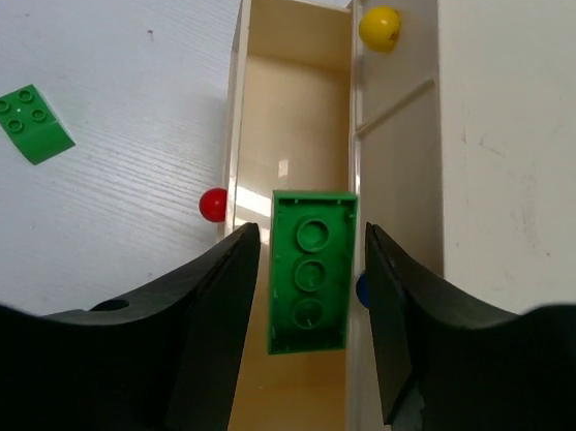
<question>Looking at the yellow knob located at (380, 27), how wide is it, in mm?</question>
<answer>Roughly 18 millimetres.</answer>
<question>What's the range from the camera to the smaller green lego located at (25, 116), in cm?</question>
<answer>28.5 centimetres or so.</answer>
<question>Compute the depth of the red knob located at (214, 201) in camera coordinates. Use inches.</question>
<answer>The camera is 8.5 inches from the red knob located at (214, 201).</answer>
